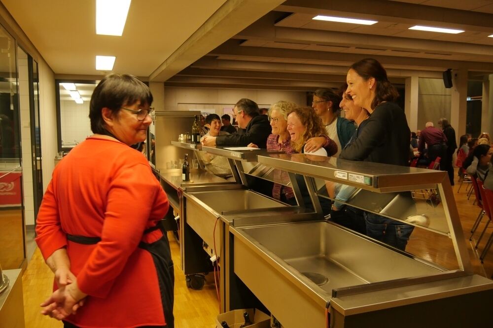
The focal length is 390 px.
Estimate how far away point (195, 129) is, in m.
5.062
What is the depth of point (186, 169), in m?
3.969
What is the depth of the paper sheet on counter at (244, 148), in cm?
269.2
